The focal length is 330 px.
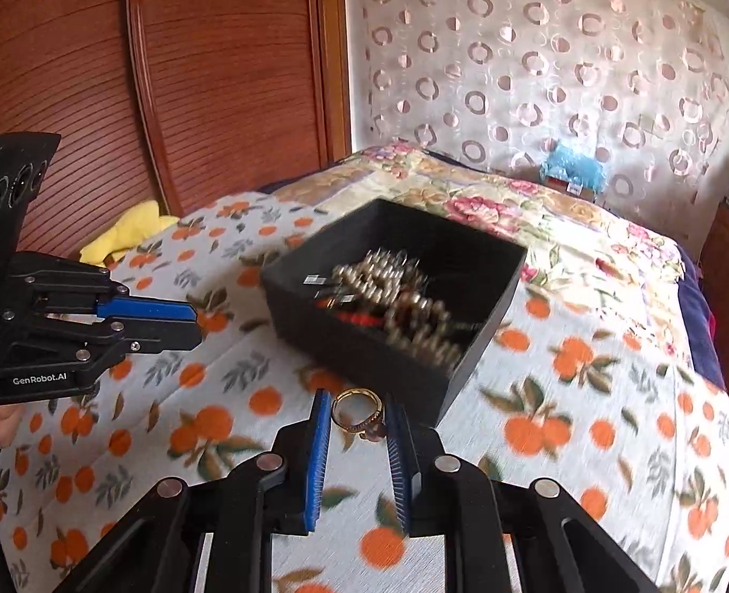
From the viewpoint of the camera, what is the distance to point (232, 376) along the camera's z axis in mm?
202

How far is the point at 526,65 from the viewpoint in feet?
4.318

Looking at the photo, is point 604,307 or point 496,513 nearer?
point 496,513

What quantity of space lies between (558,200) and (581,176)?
67.4 cm

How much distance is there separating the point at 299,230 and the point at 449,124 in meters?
1.874

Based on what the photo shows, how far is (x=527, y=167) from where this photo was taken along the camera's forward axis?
1.686m

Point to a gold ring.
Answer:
(358,408)

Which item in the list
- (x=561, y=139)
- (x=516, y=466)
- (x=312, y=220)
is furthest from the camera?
(x=561, y=139)

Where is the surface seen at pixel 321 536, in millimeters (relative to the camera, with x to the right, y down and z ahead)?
(-20, 115, 126)

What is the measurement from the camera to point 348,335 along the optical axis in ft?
0.532

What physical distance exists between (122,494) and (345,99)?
239.2 centimetres

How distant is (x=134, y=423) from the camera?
0.169m

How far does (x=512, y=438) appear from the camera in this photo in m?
0.161

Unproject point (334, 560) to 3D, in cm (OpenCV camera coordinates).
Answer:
(-1.4, 12.3, 11.7)

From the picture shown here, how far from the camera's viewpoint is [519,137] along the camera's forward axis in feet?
5.291

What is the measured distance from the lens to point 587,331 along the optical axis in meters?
0.216

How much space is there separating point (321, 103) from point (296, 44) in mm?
283
